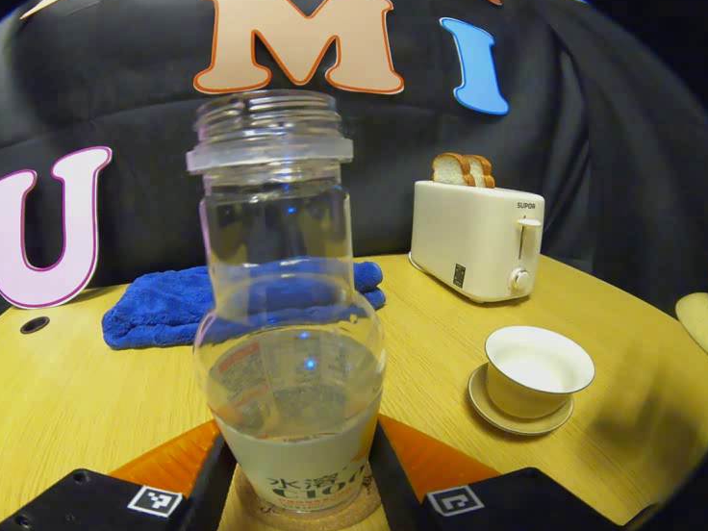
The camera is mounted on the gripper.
Could you estimate how far point column 422, row 202 is from the camera?
Options: 91 cm | 330 cm | 174 cm | 48 cm
48 cm
If I'm looking through this camera, how far away is point column 179, row 420?
Options: 4 cm | 8 cm | 16 cm | 32 cm
16 cm
In this image, is point column 465, row 187 over 80 cm away from the camera?
Options: No | Yes
No
Point column 319, row 75: less than 20 cm from camera?
Options: No | Yes
No
